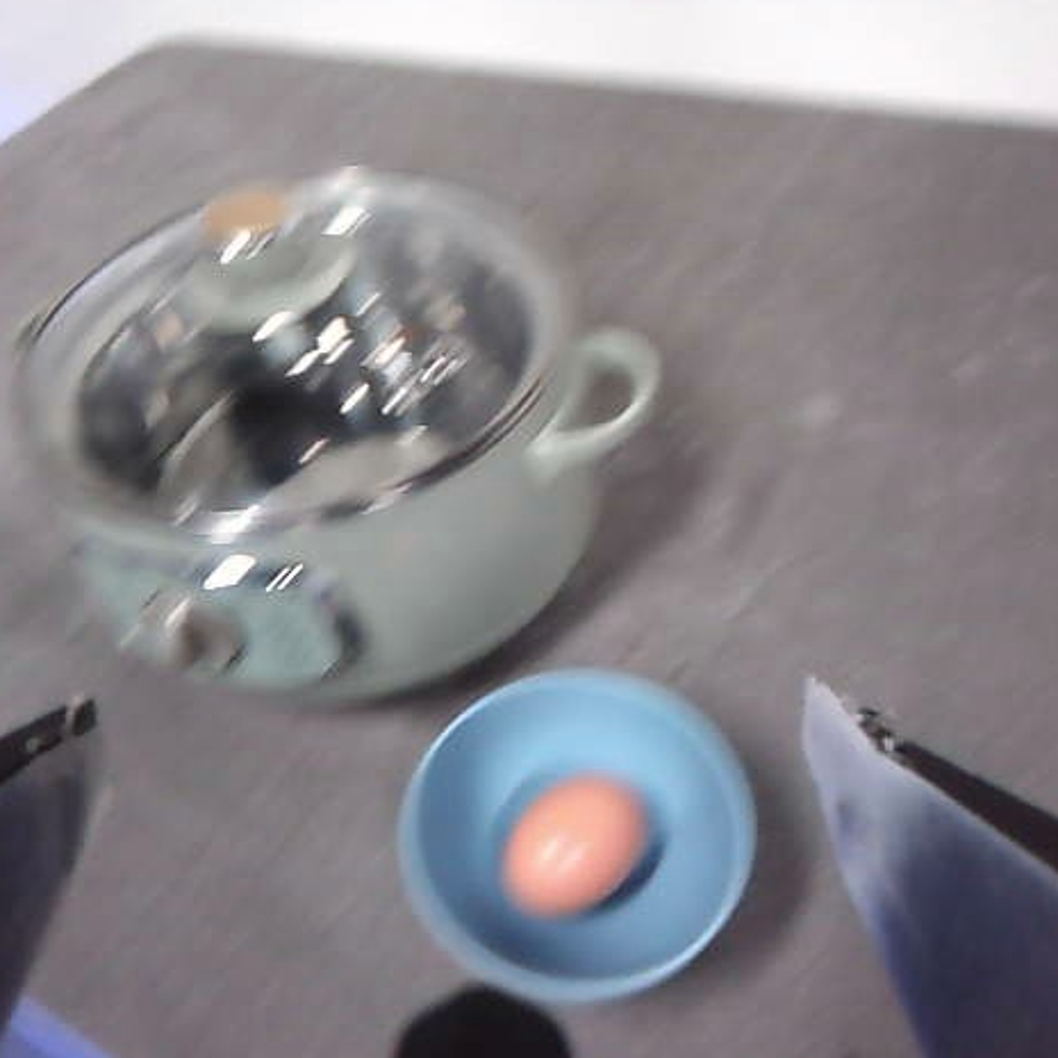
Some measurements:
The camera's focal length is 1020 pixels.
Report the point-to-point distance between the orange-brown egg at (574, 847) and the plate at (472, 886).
1.7 in
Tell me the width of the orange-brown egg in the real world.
2.3 in
